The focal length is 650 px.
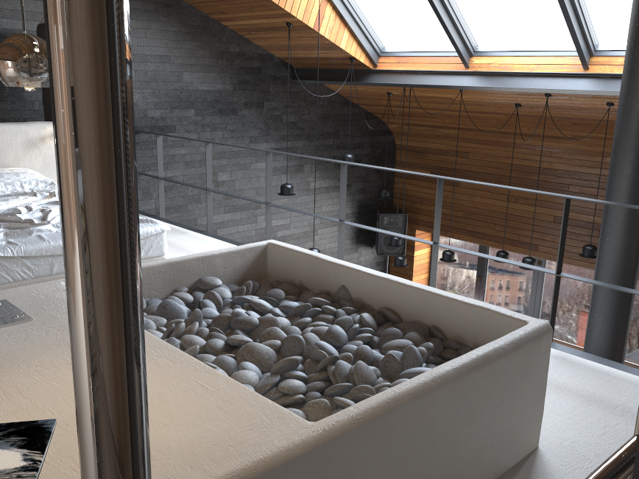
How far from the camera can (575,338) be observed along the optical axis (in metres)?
9.30

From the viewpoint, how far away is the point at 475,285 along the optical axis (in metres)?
10.4

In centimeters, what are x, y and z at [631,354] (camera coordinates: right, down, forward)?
(423, 156, 874)

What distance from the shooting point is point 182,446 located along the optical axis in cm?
173

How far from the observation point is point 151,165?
7607 mm

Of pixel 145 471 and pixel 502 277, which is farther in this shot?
pixel 502 277

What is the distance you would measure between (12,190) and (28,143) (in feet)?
2.13

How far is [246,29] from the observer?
25.7 ft

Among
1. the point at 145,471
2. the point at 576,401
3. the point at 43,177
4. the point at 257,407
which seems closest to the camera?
the point at 145,471

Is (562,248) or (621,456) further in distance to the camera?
(562,248)

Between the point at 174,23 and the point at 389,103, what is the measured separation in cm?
289

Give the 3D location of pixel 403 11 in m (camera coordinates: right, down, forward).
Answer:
(0.90, -2.45, 7.05)

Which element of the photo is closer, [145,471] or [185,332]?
[145,471]

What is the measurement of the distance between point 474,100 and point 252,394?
653cm

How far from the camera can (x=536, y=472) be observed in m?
2.64

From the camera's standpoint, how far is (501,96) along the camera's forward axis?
7397 millimetres

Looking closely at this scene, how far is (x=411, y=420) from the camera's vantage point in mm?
2076

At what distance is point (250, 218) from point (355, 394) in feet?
21.5

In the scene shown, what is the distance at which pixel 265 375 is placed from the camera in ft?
8.49

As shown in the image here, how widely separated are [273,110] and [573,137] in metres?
3.84

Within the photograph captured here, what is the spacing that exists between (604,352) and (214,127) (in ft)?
17.5

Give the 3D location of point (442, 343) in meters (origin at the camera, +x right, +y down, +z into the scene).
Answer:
(0.56, 0.47, 2.94)

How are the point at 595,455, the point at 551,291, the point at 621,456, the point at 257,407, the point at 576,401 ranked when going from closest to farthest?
the point at 621,456, the point at 257,407, the point at 595,455, the point at 576,401, the point at 551,291
